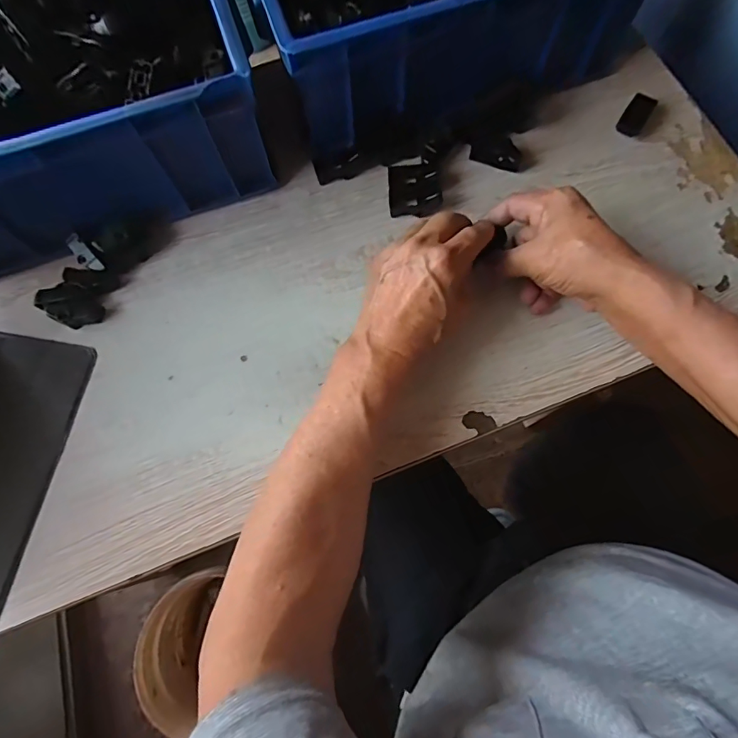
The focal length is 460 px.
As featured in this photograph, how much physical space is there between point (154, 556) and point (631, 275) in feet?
1.365

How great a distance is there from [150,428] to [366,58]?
35.4 centimetres

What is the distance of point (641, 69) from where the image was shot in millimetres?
463

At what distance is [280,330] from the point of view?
0.409 metres

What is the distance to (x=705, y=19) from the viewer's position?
0.702m

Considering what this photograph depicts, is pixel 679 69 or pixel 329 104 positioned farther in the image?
pixel 679 69

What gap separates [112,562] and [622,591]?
1.265 ft

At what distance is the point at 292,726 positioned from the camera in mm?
229

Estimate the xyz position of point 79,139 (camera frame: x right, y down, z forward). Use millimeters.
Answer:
(-215, -170, 338)

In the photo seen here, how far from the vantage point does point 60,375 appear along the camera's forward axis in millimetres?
404

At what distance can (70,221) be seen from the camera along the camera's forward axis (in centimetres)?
40.2

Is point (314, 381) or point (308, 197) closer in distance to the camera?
point (314, 381)

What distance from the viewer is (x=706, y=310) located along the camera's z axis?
0.304 m

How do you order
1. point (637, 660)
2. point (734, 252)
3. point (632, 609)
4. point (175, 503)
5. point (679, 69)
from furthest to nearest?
1. point (679, 69)
2. point (734, 252)
3. point (175, 503)
4. point (632, 609)
5. point (637, 660)

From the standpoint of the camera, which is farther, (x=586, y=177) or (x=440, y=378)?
(x=586, y=177)

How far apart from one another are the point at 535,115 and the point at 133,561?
0.538 metres

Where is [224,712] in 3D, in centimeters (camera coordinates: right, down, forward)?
(-7.4, 17.7, 23.6)

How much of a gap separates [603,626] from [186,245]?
465 mm

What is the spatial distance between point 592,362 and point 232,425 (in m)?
0.314

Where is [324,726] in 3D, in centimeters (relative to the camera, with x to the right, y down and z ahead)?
(-2.3, 18.4, 23.7)

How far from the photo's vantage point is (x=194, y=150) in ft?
1.248

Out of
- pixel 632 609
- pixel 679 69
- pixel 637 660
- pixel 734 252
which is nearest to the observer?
pixel 637 660

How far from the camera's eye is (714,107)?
745mm
